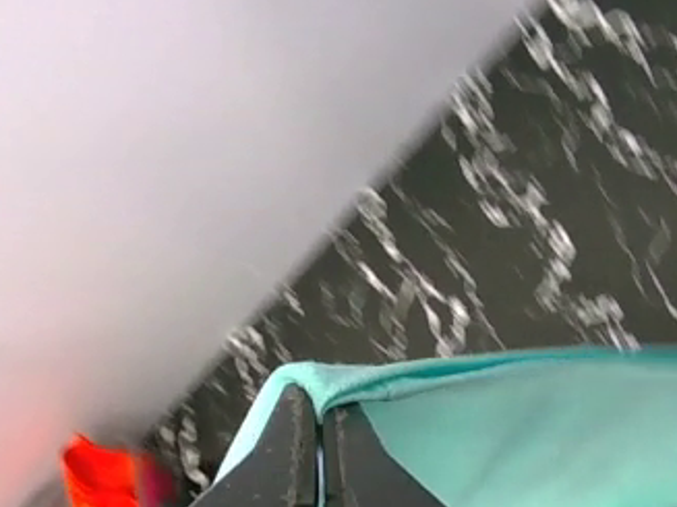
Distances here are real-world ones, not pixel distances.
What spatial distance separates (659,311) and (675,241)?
0.170 ft

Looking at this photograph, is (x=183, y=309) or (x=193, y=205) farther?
(x=183, y=309)

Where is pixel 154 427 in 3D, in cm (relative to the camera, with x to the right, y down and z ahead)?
(-22.2, 21.0, 96.2)

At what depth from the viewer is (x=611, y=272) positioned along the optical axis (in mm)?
606

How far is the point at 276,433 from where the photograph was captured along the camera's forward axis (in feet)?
0.39

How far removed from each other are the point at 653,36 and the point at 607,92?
53mm

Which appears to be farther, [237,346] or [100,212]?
[237,346]

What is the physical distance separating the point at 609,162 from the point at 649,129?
0.04 metres

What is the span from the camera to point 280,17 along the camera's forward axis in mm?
652

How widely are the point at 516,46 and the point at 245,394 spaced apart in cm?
44.5

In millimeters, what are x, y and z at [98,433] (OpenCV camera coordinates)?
(-282, 212, 937)

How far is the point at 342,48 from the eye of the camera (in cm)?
69.5

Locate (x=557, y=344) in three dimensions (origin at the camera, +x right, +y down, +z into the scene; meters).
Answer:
(0.167, 0.070, 0.619)

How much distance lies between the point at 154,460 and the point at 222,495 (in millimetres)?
839

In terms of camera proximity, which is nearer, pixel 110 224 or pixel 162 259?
pixel 110 224

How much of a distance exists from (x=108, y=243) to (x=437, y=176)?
1.020ft

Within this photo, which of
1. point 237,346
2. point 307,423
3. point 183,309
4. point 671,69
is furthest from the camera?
point 237,346

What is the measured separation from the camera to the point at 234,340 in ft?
2.97

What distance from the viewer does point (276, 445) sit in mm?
112

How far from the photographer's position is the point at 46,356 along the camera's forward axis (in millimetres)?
821

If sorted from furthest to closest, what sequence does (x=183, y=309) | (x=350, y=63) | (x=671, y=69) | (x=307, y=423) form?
1. (x=183, y=309)
2. (x=350, y=63)
3. (x=671, y=69)
4. (x=307, y=423)

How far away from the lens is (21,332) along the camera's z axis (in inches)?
30.88

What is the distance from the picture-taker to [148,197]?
72.8 centimetres
